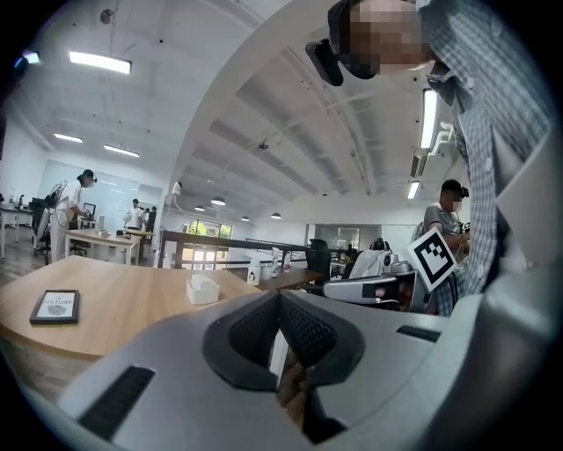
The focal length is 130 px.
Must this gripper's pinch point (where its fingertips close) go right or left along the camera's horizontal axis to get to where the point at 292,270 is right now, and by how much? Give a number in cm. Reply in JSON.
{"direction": "right", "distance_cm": 13.2}

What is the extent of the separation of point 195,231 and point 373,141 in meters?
7.055

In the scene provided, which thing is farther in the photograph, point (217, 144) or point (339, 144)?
point (217, 144)

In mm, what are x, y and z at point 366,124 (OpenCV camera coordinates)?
(1753, -2064, 2040)

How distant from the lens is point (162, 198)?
3929 mm

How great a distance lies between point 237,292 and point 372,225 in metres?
5.798

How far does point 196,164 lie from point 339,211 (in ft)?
19.552

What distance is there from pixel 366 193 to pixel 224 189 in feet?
20.674

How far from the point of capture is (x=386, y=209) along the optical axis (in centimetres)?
435.5

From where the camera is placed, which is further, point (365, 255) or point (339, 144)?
point (339, 144)

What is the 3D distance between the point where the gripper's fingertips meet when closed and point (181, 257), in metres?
1.202

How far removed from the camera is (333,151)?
3123 mm

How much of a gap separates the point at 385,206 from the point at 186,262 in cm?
610.2

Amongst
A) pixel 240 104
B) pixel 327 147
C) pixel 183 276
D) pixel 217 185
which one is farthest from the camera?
pixel 217 185

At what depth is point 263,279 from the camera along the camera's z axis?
100.5cm

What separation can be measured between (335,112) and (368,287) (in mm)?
2731

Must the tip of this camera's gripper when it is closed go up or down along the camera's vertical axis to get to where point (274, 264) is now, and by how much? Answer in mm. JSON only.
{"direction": "down", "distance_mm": 289}

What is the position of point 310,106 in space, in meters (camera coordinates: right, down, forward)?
(0.566, -2.285, 2.000)

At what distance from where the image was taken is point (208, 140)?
3111 mm

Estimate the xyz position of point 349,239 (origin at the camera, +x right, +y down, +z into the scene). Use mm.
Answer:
(3133, 613, 5600)

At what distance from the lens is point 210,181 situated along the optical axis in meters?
5.063

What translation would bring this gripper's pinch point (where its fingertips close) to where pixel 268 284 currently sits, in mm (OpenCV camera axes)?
(-92, 373, 794)

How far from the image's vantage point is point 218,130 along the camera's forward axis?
278.5 centimetres

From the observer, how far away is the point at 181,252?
37.41 inches

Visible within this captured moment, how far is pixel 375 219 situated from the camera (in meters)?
4.560

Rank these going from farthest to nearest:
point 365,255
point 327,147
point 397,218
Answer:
point 397,218, point 327,147, point 365,255
